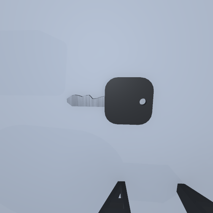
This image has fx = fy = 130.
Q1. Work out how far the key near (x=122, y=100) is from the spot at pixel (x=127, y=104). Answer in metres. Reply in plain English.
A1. approx 0.004 meters

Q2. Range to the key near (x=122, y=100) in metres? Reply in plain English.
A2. 0.079 meters, roughly.

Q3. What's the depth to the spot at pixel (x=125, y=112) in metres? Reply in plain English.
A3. Roughly 0.080 meters from the viewpoint.

